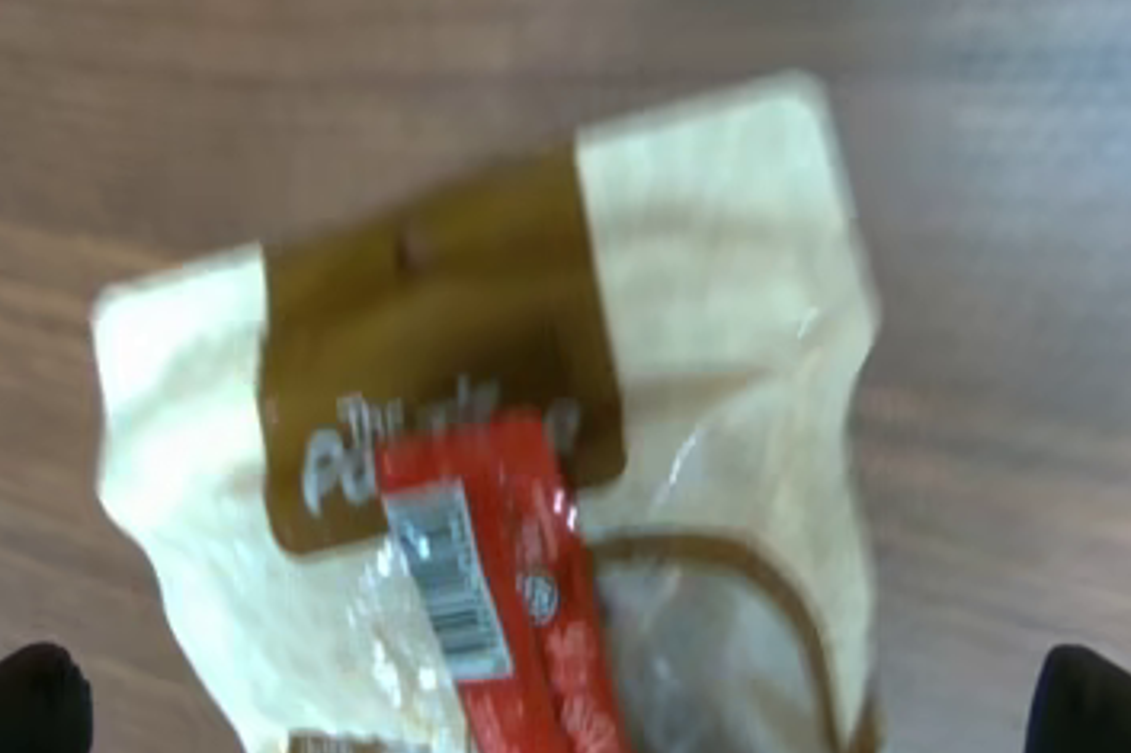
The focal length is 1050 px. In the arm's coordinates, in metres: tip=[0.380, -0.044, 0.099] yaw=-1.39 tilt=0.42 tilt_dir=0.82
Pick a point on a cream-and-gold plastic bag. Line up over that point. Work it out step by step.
Cream-and-gold plastic bag: at (616, 286)
Spot straight below the gripper: (666, 488)
Offset right in the image ≈ -0.011 m
Offset up in the image ≈ 0.033 m
Image right, in the arm's axes = (cos(yaw), sin(yaw)) = (cos(-1.39), sin(-1.39)) = (0.180, -0.984)
Image up, in the arm's axes = (-sin(yaw), cos(yaw)) = (0.984, 0.180)
Move = offset right · image right + offset up · image up = -0.011 · (0.180, -0.984) + 0.033 · (0.984, 0.180) = (0.030, 0.017) m
Goal = tip + move = (0.380, -0.044) + (0.030, 0.017) = (0.410, -0.027) m
Distance to move = √(0.030² + 0.017²) = 0.034 m
Lined up already (within 0.02 m)? 0.034 ≥ 0.02, so no
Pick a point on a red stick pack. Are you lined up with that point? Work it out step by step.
Red stick pack: at (482, 511)
Spot straight below the gripper: (666, 488)
Offset right in the image ≈ -0.029 m
Offset up in the image ≈ -0.004 m
Image right, in the arm's axes = (cos(yaw), sin(yaw)) = (cos(-1.39), sin(-1.39)) = (0.180, -0.984)
Image up, in the arm's axes = (-sin(yaw), cos(yaw)) = (0.984, 0.180)
Move = offset right · image right + offset up · image up = -0.029 · (0.180, -0.984) + (-0.004) · (0.984, 0.180) = (-0.009, 0.028) m
Goal = tip + move = (0.380, -0.044) + (-0.009, 0.028) = (0.371, -0.016) m
Distance to move = √((-0.009)² + 0.028²) = 0.029 m
Lined up (within 0.02 m)? 0.029 ≥ 0.02, so no
